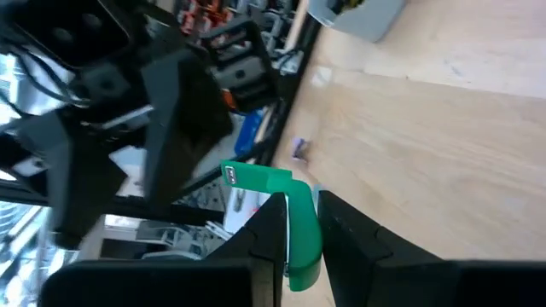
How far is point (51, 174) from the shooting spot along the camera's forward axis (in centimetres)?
13.5

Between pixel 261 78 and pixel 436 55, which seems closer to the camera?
pixel 261 78

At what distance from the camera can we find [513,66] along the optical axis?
236mm

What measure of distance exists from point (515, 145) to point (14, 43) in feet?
1.15

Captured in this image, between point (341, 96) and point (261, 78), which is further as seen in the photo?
point (341, 96)

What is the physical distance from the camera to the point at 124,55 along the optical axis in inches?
6.50

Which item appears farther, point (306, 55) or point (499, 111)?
point (306, 55)

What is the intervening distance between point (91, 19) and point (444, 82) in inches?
12.51

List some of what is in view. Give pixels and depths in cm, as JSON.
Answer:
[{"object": "small green L-shaped stapler", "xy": [304, 230], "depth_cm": 9.7}, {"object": "white label", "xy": [230, 175], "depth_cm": 14.6}]

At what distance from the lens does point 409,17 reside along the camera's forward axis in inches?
14.27

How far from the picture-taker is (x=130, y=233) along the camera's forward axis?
13.977 ft

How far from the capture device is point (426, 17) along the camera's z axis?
0.34m

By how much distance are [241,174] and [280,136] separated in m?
0.52

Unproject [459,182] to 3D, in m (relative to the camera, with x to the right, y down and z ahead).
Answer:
(0.174, 0.026, 0.257)

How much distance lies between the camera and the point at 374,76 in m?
0.40

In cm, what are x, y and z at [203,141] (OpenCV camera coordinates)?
(-3.9, -0.8, 15.4)

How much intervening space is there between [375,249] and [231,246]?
0.03 metres

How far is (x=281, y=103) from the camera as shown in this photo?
2.117 feet
